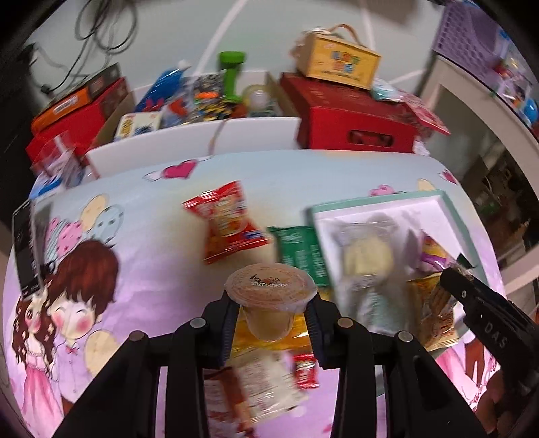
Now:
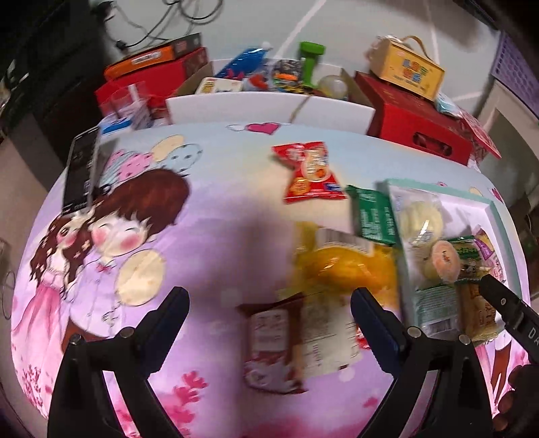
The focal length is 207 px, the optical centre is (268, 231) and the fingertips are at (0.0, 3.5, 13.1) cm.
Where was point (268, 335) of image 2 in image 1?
[213, 399]
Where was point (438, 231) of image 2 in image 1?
[383, 269]
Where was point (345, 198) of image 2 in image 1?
[268, 243]
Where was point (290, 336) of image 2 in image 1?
[229, 399]
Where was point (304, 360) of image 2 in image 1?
[251, 411]
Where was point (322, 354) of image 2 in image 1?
[267, 404]
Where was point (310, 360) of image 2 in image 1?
[257, 410]
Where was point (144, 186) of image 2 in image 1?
[80, 263]
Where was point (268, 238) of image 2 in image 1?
[196, 304]
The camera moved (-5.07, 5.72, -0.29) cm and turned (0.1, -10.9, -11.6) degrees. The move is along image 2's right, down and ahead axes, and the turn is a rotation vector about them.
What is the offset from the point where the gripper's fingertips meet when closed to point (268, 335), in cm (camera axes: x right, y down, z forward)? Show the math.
In image 1: (213, 399)
Lens distortion: too large to triangulate
Estimated depth: about 14.2 cm
Right of the camera: about 0.0 cm
Down from the camera: about 7.8 cm
Offset = (right, down, depth) - fingertips = (0.0, 7.8, 14.2) - (0.0, 3.5, 13.1) = (0.0, 4.3, 1.1) cm
Between the fingers? no
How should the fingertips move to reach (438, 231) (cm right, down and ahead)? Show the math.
In image 1: (383, 269)
Lens distortion: too large to triangulate
Estimated depth: about 18.0 cm
Right of the camera: about 19.6 cm
Down from the camera: about -0.1 cm
Offset = (right, down, depth) - fingertips = (19.6, -0.1, 18.0) - (0.0, 3.5, 13.1) = (19.6, -3.6, 4.9) cm
Between the fingers? no
